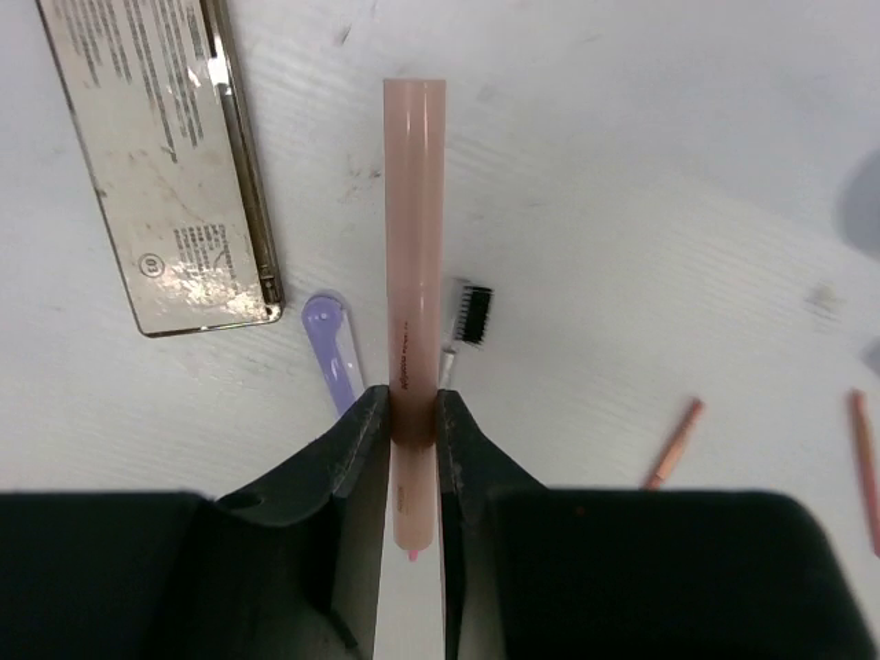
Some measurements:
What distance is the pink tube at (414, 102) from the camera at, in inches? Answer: About 4.6 inches
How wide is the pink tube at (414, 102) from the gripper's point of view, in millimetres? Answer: About 13 millimetres
